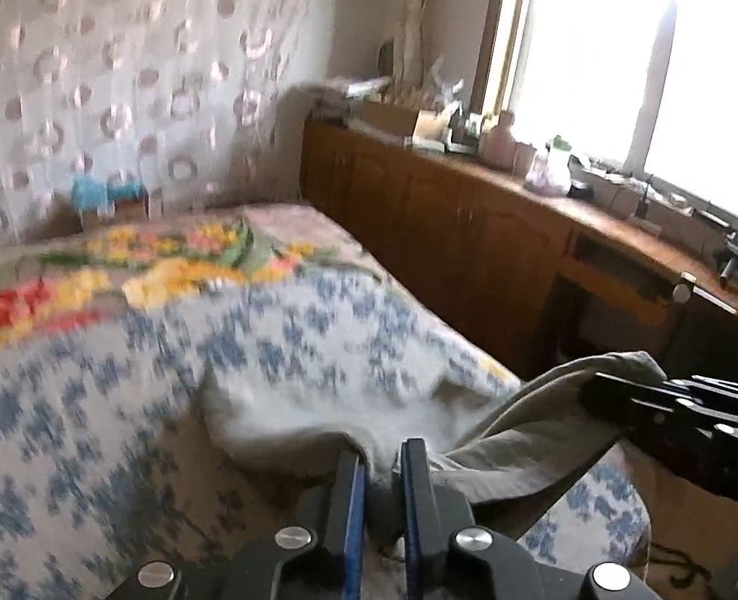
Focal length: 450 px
What's the distance to the point at column 596, row 301 from the camera position? Use a full sentence.
In camera coordinates, the point at column 596, row 301 has a depth of 4.6 feet.
The point at column 272, row 1 — depth? Use a full sentence.
Along the camera's viewing axis, the point at column 272, row 1 is 5.4 feet out.
Camera-to-point at column 736, row 130 range? Use a full sentence.
In camera coordinates, the point at column 736, row 130 has a depth of 3.5 feet.
What's the depth of the point at column 581, row 37 in this frame? Use a full sentence.
From the viewpoint of this photo, the point at column 581, row 37 is 4.7 feet away.
what is distance between the point at column 541, row 141 and the point at column 736, row 130
Use a full sentence.
The distance separating the point at column 541, row 141 and the point at column 736, row 130 is roughly 2.5 feet.
Depth estimate for the point at column 554, row 357, please. Use a full sentence.
In camera coordinates, the point at column 554, row 357 has a depth of 4.9 feet.
How far does the point at column 541, row 141 lie from the point of view of this shot? Use a full sentence.
From the viewpoint of this photo, the point at column 541, row 141 is 5.1 feet away.
